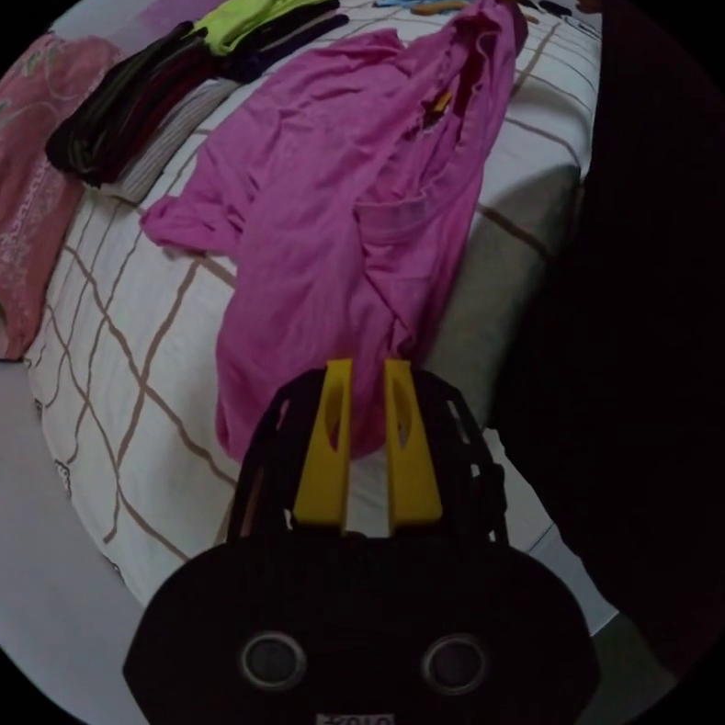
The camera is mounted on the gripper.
closer: the surface at (161, 478) or the surface at (492, 214): the surface at (492, 214)
closer: the surface at (486, 401) or the surface at (196, 259): the surface at (486, 401)
closer: the surface at (192, 513) or the surface at (239, 313): the surface at (239, 313)
range to the surface at (267, 212): 7.6 in
straight-line distance the surface at (192, 513) to the surface at (486, 401): 14.5 in
distance the surface at (267, 212) to the surface at (239, 313): 3.7 in
